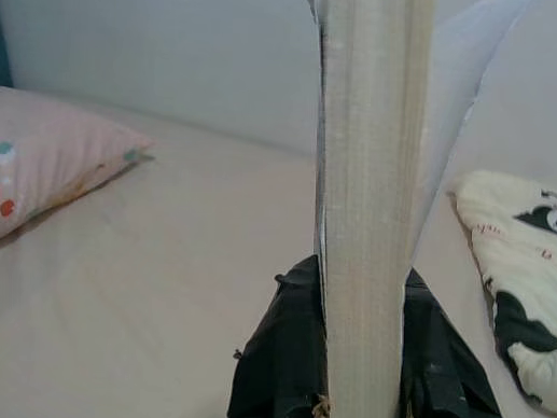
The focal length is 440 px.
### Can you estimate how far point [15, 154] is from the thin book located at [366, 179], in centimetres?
My estimate is 74.0 centimetres.

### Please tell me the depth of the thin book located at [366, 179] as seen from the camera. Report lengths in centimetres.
Maybe 7.5 centimetres.

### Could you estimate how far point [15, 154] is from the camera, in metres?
Its depth is about 0.684 metres.

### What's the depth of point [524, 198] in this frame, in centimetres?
Looks like 92.0 centimetres.

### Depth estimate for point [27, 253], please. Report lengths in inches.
Close to 26.5 inches.

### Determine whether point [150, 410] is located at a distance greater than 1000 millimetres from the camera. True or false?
False.

